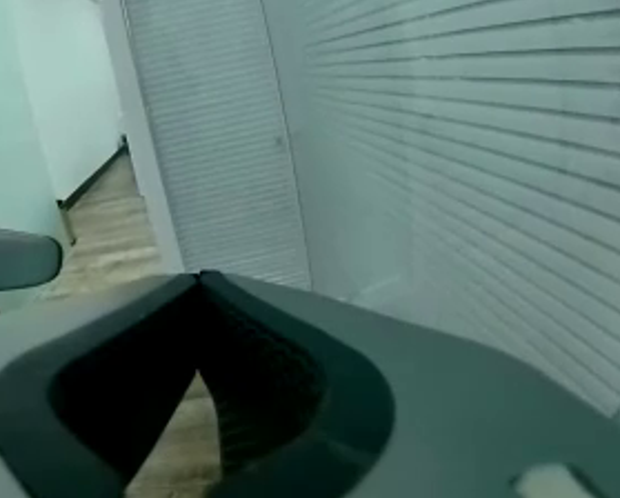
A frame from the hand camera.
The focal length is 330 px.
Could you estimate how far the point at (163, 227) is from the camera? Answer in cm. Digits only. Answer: 98.6
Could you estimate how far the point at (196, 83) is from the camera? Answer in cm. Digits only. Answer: 82.1
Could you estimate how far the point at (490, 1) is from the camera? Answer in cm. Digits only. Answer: 22.4
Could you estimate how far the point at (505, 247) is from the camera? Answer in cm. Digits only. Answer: 33.5
